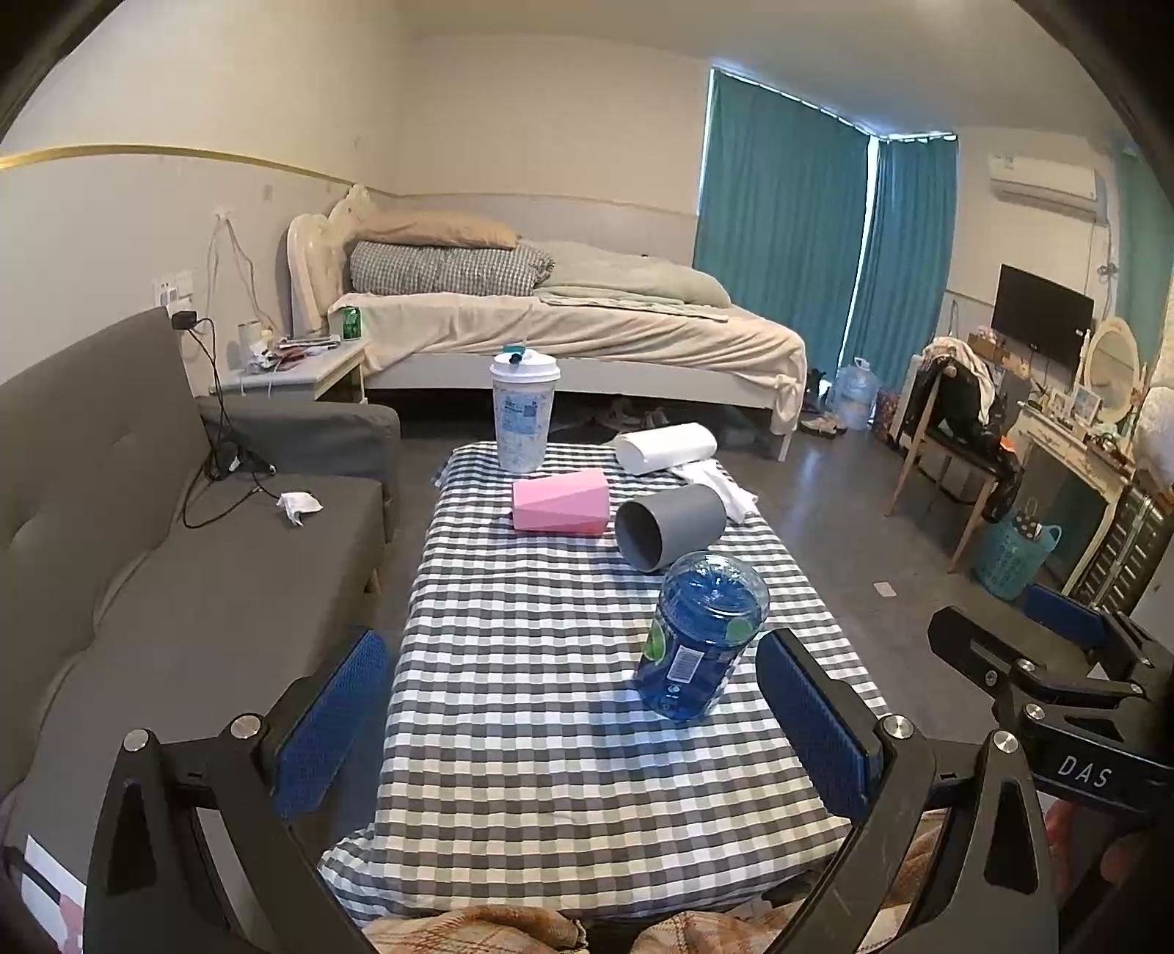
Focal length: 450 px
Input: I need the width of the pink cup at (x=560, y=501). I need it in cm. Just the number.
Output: 6.1
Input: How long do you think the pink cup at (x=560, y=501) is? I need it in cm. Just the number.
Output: 9.9
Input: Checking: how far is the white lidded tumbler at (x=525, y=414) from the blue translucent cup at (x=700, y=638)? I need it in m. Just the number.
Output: 0.367
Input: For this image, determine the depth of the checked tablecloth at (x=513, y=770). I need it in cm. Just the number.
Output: 25.1
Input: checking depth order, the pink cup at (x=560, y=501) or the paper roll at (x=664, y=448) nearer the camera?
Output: pink cup
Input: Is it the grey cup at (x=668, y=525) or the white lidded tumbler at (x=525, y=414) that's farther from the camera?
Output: white lidded tumbler
